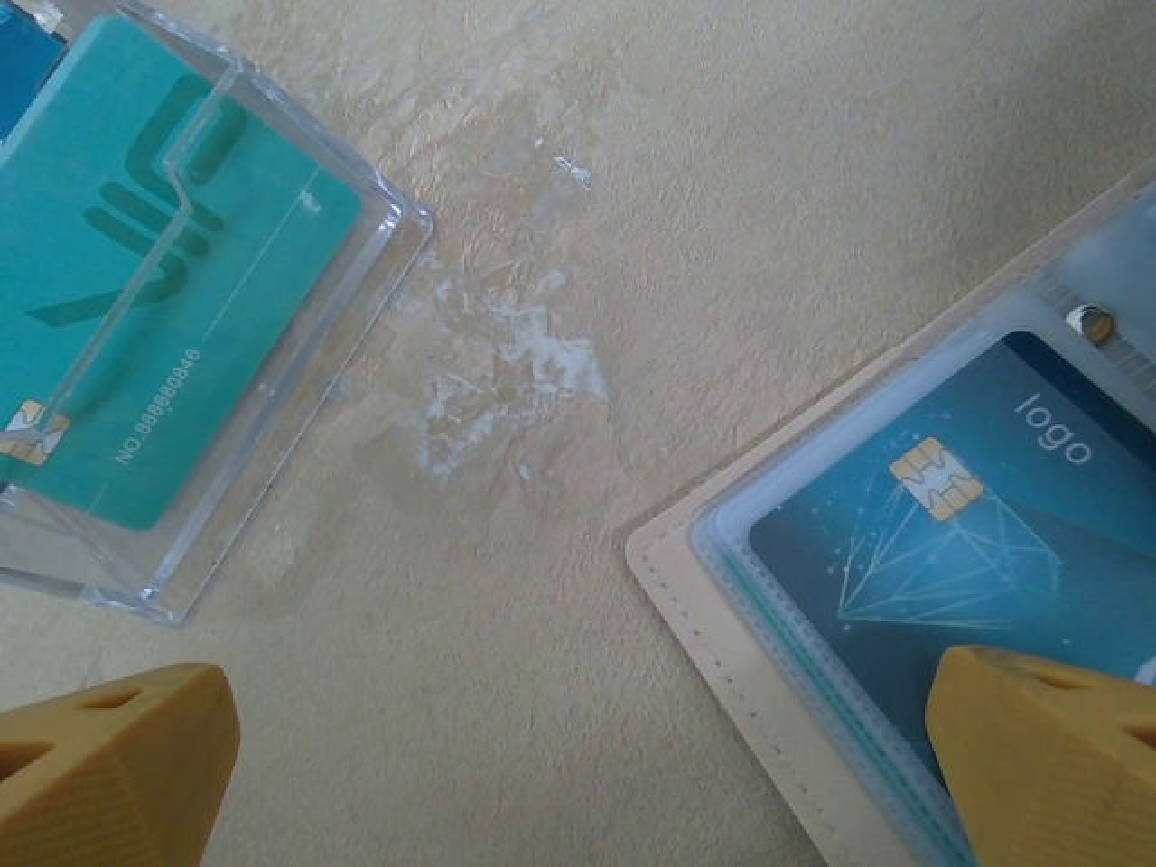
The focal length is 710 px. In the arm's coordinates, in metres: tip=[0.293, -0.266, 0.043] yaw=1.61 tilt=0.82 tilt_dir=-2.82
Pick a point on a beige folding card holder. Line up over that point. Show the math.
Beige folding card holder: pixel (849, 826)
Going straight down, the gripper lands at: (623, 681)
Gap right in the image ≈ 0.033 m
Gap up in the image ≈ -0.019 m
Image right, in the arm's axes = (cos(yaw), sin(yaw)) = (cos(1.61), sin(1.61)) = (-0.039, 0.999)
Image up, in the arm's axes = (-sin(yaw), cos(yaw)) = (-0.999, -0.039)
Move = gap right × image right + gap up × image up = 0.033 × (-0.039, 0.999) + (-0.019) × (-0.999, -0.039) = (0.018, 0.034) m
New position = tip + move = (0.293, -0.266) + (0.018, 0.034) = (0.311, -0.232) m
Distance to move = √(0.018² + 0.034²) = 0.038 m
Lined up before moving (within 0.02 m)? 0.038 ≥ 0.02, so no
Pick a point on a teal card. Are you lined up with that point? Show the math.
Teal card: pixel (91, 199)
Going straight down, the gripper lands at: (623, 681)
Gap right in the image ≈ -0.091 m
Gap up in the image ≈ 0.085 m
Image right, in the arm's axes = (cos(yaw), sin(yaw)) = (cos(1.61), sin(1.61)) = (-0.039, 0.999)
Image up, in the arm's axes = (-sin(yaw), cos(yaw)) = (-0.999, -0.039)
Move = gap right × image right + gap up × image up = -0.091 × (-0.039, 0.999) + 0.085 × (-0.999, -0.039) = (-0.081, -0.094) m
New position = tip + move = (0.293, -0.266) + (-0.081, -0.094) = (0.212, -0.360) m
Distance to move = √((-0.081)² + (-0.094)²) = 0.124 m
Lined up (within 0.02 m)? 0.124 ≥ 0.02, so no
